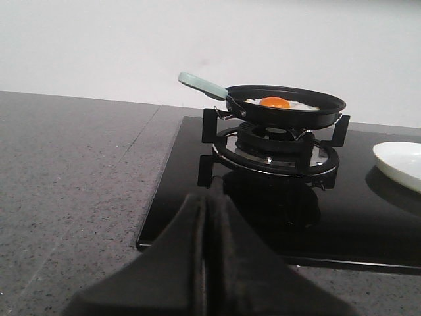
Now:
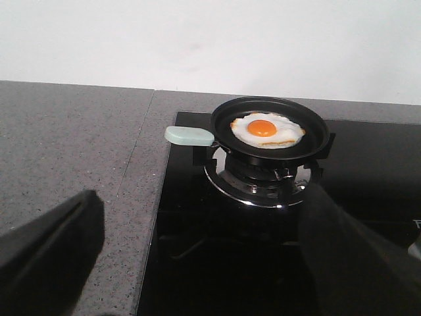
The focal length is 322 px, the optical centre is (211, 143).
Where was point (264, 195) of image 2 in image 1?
[281, 164]
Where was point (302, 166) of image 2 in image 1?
[318, 151]
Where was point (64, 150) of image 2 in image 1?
[64, 133]
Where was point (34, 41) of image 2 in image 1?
[47, 53]
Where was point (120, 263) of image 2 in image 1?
[120, 208]
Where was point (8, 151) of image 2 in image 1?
[4, 131]
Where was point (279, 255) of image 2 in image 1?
[304, 210]
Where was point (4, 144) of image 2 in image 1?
[1, 127]
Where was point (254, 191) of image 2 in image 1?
[269, 162]
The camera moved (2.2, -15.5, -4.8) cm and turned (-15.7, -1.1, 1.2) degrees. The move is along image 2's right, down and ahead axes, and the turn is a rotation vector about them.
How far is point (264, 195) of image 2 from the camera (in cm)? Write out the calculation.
In image 1: (281, 164)
Lens distortion: small
With the camera's turn undone = (281, 164) rotated by (15.7, 1.1, -1.2) degrees = (289, 73)
Shift in y = 73 − 195 = -122 px
Pixels from centre = 73 − 143 = -70 px
Depth = (focal length × move down − pixels from centre × move ahead) ÷ shift = (322 × (-15.5) − (-70) × (-4.8)) ÷ (-122) = (-4991 − 336) ÷ (-122) = -5327 ÷ (-122) = 43.7 cm
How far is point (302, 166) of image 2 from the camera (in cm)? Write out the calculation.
In image 1: (318, 151)
Lens distortion: small
With the camera's turn undone = (318, 151) rotated by (15.7, 1.1, -1.2) degrees = (328, 58)
Shift in y = 58 − 166 = -108 px
Pixels from centre = 58 − 143 = -85 px
Depth = (focal length × move down − pixels from centre × move ahead) ÷ shift = (322 × (-15.5) − (-85) × (-4.8)) ÷ (-108) = (-4991 − 408) ÷ (-108) = -5399 ÷ (-108) = 50.0 cm
